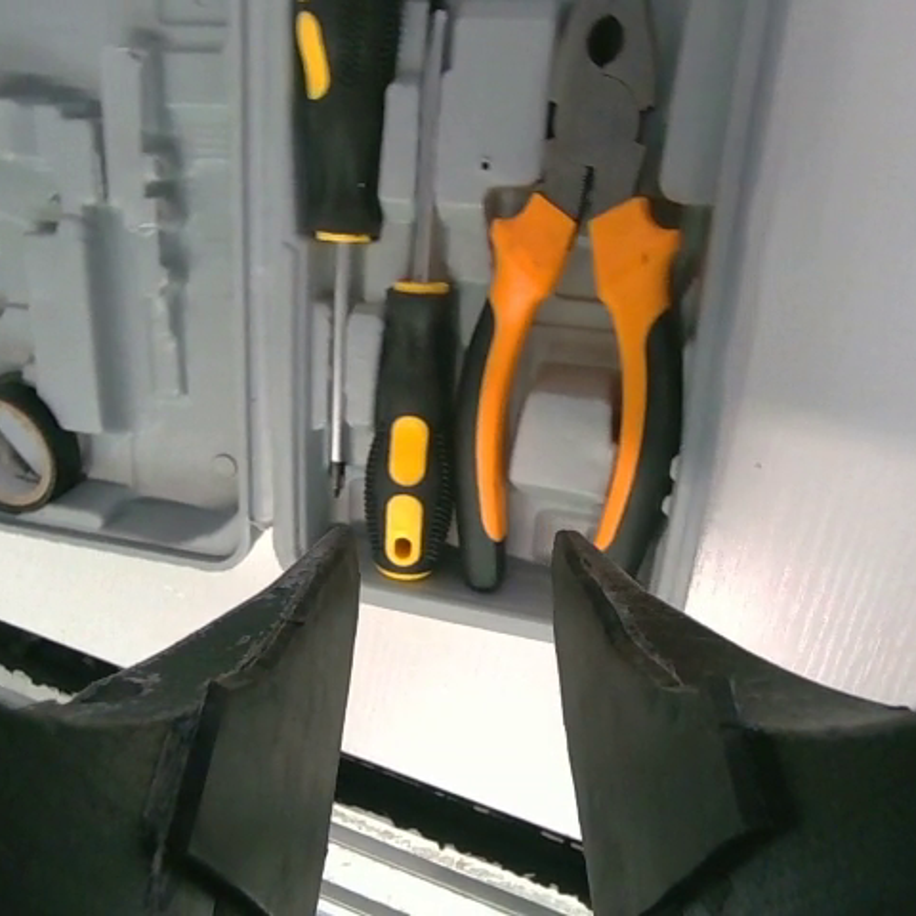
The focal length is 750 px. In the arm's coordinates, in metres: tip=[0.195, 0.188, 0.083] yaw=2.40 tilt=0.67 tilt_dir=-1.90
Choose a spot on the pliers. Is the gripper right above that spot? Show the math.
Pliers: at (602, 81)
Going straight down, the gripper lands at: (515, 463)
Gap right in the picture ≈ 0.018 m
Gap up in the picture ≈ 0.093 m
Picture right, in the arm's axes = (cos(yaw), sin(yaw)) = (cos(2.40), sin(2.40)) = (-0.737, 0.675)
Picture up, in the arm's axes = (-sin(yaw), cos(yaw)) = (-0.675, -0.737)
Move = gap right × picture right + gap up × picture up = 0.018 × (-0.737, 0.675) + 0.093 × (-0.675, -0.737) = (-0.076, -0.056) m
New position = tip + move = (0.195, 0.188) + (-0.076, -0.056) = (0.119, 0.132) m
Length of the move = √((-0.076)² + (-0.056)²) = 0.094 m
Lined up (within 0.02 m)? 0.094 ≥ 0.02, so no
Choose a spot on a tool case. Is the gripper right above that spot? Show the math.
Tool case: at (98, 249)
Going straight down, the gripper lands at: (515, 463)
Gap right in the picture ≈ -0.134 m
Gap up in the picture ≈ 0.054 m
Picture right, in the arm's axes = (cos(yaw), sin(yaw)) = (cos(2.40), sin(2.40)) = (-0.737, 0.675)
Picture up, in the arm's axes = (-sin(yaw), cos(yaw)) = (-0.675, -0.737)
Move = gap right × picture right + gap up × picture up = -0.134 × (-0.737, 0.675) + 0.054 × (-0.675, -0.737) = (0.062, -0.130) m
New position = tip + move = (0.195, 0.188) + (0.062, -0.130) = (0.257, 0.058) m
Length of the move = √(0.062² + (-0.130)²) = 0.144 m
Lined up (within 0.02 m)? 0.144 ≥ 0.02, so no
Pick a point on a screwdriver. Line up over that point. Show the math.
Screwdriver: at (344, 37)
Going straight down, the gripper lands at: (515, 463)
Gap right in the picture ≈ -0.044 m
Gap up in the picture ≈ 0.104 m
Picture right, in the arm's axes = (cos(yaw), sin(yaw)) = (cos(2.40), sin(2.40)) = (-0.737, 0.675)
Picture up, in the arm's axes = (-sin(yaw), cos(yaw)) = (-0.675, -0.737)
Move = gap right × picture right + gap up × picture up = -0.044 × (-0.737, 0.675) + 0.104 × (-0.675, -0.737) = (-0.038, -0.106) m
New position = tip + move = (0.195, 0.188) + (-0.038, -0.106) = (0.157, 0.082) m
Length of the move = √((-0.038)² + (-0.106)²) = 0.113 m
Already lined up (within 0.02 m)? 0.113 ≥ 0.02, so no
